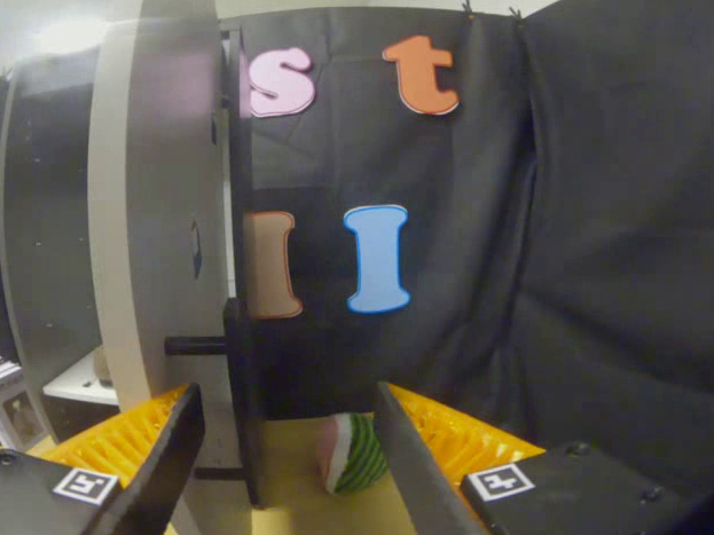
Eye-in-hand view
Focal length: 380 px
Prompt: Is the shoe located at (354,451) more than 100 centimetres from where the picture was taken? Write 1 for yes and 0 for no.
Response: 0

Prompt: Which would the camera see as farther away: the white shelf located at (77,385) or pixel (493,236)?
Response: Pixel (493,236)

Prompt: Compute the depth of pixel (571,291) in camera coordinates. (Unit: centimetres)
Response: Roughly 67.5 centimetres

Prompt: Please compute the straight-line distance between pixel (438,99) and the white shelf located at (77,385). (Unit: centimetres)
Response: Roughly 93.7 centimetres

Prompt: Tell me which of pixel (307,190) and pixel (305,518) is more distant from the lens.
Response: Pixel (307,190)

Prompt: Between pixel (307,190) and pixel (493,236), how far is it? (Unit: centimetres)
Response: Roughly 41.7 centimetres

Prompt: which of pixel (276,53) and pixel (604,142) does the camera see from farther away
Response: Pixel (276,53)

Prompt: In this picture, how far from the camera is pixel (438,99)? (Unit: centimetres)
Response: Roughly 73.1 centimetres

